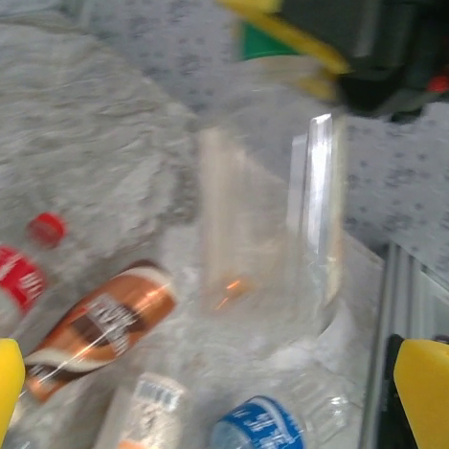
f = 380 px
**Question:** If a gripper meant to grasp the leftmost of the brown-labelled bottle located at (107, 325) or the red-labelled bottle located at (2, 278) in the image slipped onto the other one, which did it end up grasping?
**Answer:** The brown-labelled bottle

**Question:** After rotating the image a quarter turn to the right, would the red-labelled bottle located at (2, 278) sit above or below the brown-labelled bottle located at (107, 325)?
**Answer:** Above

